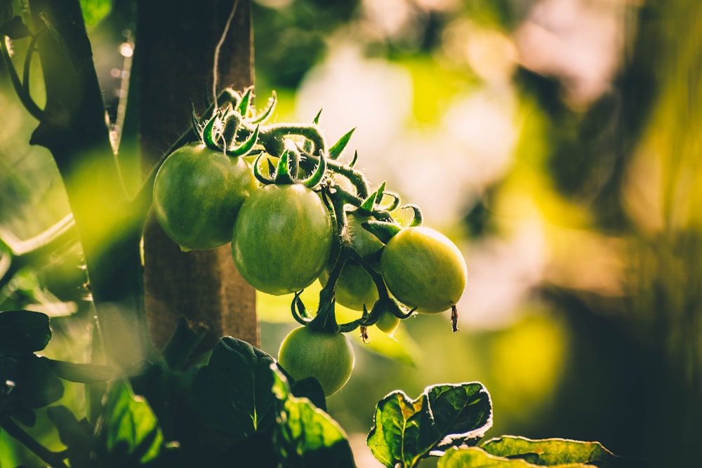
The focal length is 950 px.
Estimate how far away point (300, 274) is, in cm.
33.4
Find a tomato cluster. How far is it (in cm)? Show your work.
Location: (305, 232)
Edges: (187, 144), (454, 329)
Apparent size = sqrt((454 - 187)^2 + (329 - 144)^2) = 325 px
Actual size ≈ 11.7 cm
Depth = focal length * actual size / apparent size = 950 * 11.7 / 325 = 34.2 cm
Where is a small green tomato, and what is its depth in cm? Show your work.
Location: (317, 357)
Edges: (280, 344), (352, 370)
Apparent size = sqrt((352 - 280)^2 + (370 - 344)^2) = 77 px
Actual size ≈ 2.8 cm
Depth = focal length * actual size / apparent size = 950 * 2.8 / 77 = 34.5 cm
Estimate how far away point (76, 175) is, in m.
0.355
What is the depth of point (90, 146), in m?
0.356
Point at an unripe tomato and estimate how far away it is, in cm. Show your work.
Location: (282, 238)
Edges: (268, 293), (296, 184)
Apparent size = sqrt((296 - 268)^2 + (293 - 184)^2) = 113 px
Actual size ≈ 3.9 cm
Depth = focal length * actual size / apparent size = 950 * 3.9 / 113 = 32.8 cm
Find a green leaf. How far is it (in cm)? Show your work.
Location: (235, 389)
Edges: (232, 337), (237, 440)
Apparent size = sqrt((237 - 232)^2 + (440 - 337)^2) = 103 px
Actual size ≈ 3.4 cm
Depth = focal length * actual size / apparent size = 950 * 3.4 / 103 = 31.4 cm
